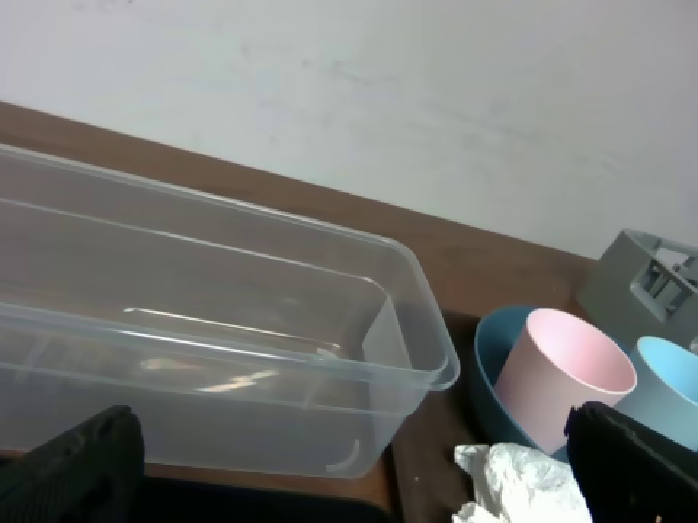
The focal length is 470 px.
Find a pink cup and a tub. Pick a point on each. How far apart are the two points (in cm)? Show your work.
Pink cup: at (562, 379), depth: about 27.9 cm
Tub: at (175, 249), depth: about 29.8 cm
Difference across the image: about 24.9 cm
Depth difference = 29.8 - 27.9 = 1.9 cm
Total distance = sqrt(difference across the image^2 + depth difference^2) = sqrt(24.9^2 + 1.9^2) = 25.0 cm
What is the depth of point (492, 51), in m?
0.539
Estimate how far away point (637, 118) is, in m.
0.604
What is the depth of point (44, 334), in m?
0.180
